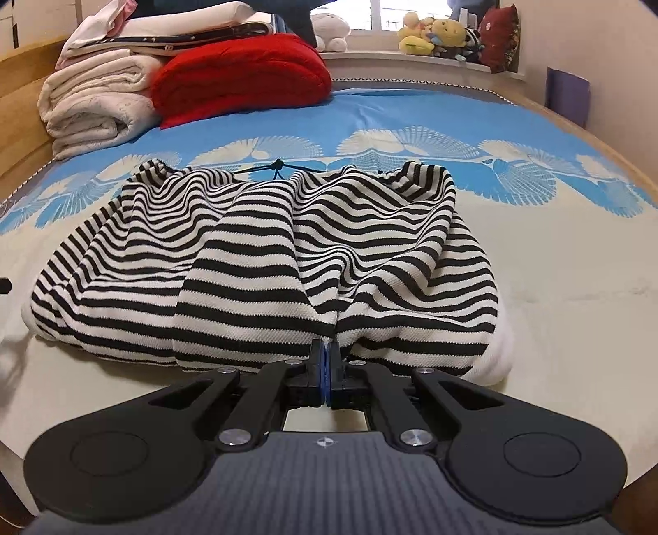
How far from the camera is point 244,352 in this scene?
0.156 meters

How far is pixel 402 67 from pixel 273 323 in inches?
56.15

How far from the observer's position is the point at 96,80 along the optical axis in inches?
27.75

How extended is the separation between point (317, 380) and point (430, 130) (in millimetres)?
677

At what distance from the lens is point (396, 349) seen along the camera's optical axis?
160 millimetres

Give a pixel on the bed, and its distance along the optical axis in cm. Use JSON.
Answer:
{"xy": [575, 263], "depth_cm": 28.7}

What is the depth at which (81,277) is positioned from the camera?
0.670 ft

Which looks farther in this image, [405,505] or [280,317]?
[280,317]

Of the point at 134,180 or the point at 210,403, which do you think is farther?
the point at 134,180

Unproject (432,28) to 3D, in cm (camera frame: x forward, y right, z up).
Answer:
(106.1, 51.3, 120.1)

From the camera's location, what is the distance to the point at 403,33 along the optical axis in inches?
44.94

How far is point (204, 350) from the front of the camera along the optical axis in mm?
158

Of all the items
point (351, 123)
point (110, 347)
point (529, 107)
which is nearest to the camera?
point (110, 347)

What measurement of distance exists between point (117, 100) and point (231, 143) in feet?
1.900

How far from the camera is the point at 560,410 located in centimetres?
17.1

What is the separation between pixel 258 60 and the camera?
27.98 inches

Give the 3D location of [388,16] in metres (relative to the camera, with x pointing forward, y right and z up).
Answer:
(1.557, 0.431, 1.831)

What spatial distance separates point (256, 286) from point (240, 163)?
17.44 inches
